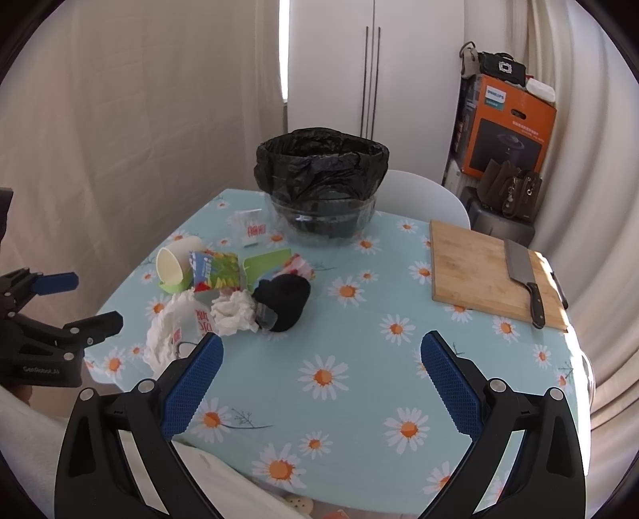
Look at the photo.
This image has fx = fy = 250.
The depth of the orange-and-black cardboard box seen at <507, 131> is 0.747 m.
In camera coordinates, the spot at pixel <353, 111> has a depth of 1.197 m.
The distance separating the orange-and-black cardboard box seen at <507, 131> and the spot at pixel <319, 410> is roughly 1.269 m.
Along the camera's viewing axis, the spot at pixel <433, 139> is 1.152 m out.
The depth of the spot at pixel <360, 56> exceeds that of the spot at pixel <319, 410> by 0.695 m.
